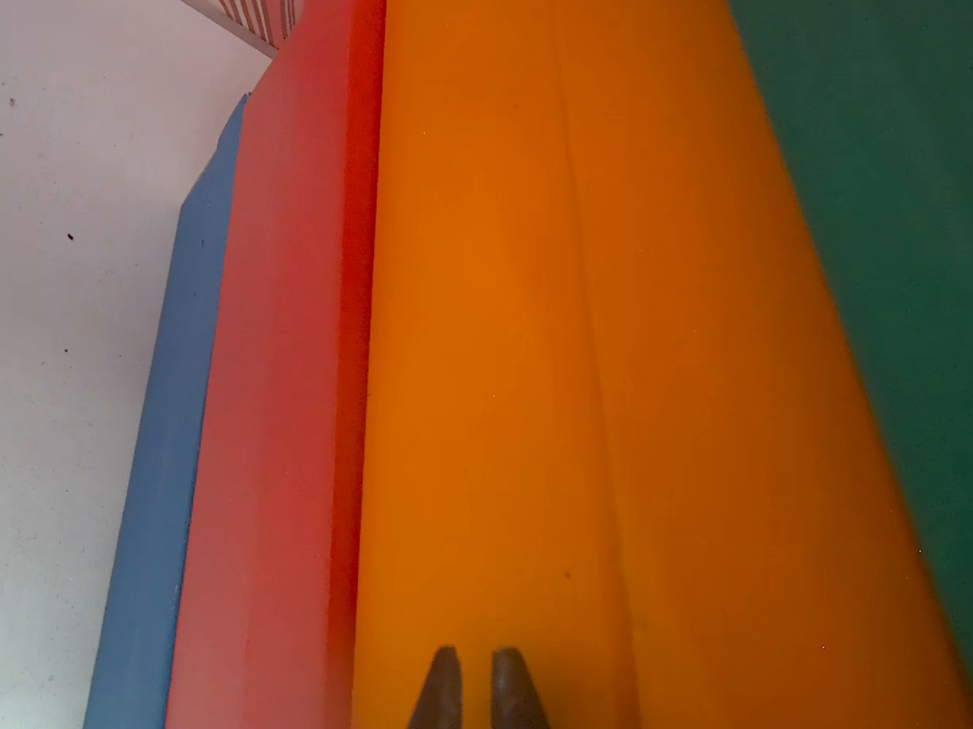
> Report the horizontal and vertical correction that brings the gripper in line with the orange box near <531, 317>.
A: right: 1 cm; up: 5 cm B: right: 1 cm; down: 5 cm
A
